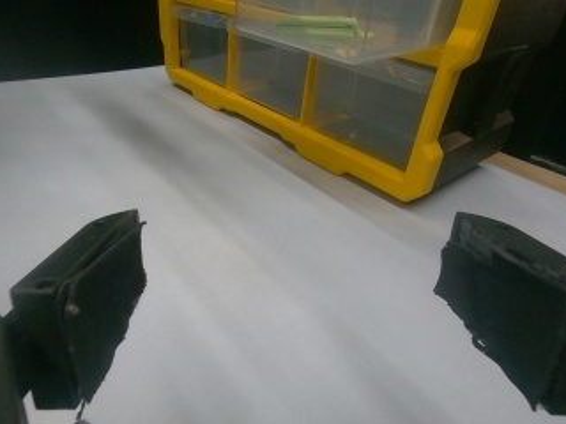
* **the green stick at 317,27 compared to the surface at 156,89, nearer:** green stick at 317,27
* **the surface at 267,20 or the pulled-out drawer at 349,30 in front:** pulled-out drawer at 349,30
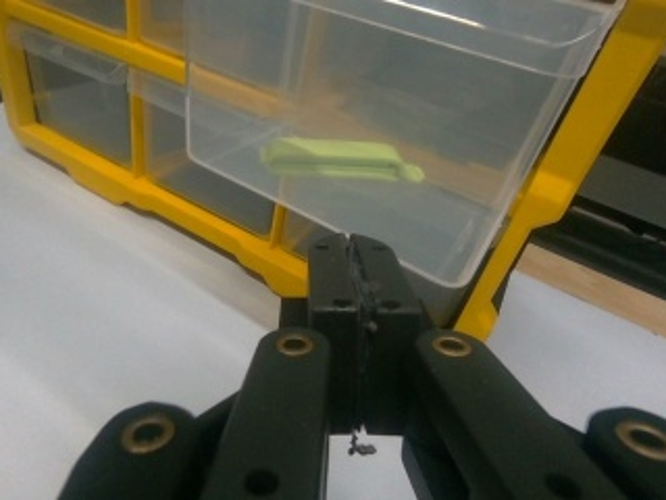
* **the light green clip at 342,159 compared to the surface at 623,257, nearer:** light green clip at 342,159
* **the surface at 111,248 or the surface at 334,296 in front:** surface at 334,296
